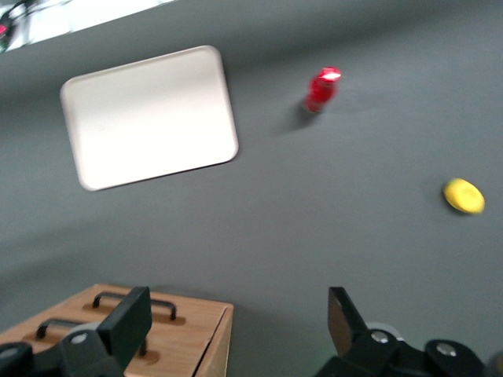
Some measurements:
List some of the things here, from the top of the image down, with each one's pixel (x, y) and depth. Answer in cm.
- red bottle: [324, 86], 52.5 cm
- white rectangular tray: [158, 116], 71.0 cm
- yellow oval object: [460, 193], 63.8 cm
- wooden box: [195, 343], 50.7 cm

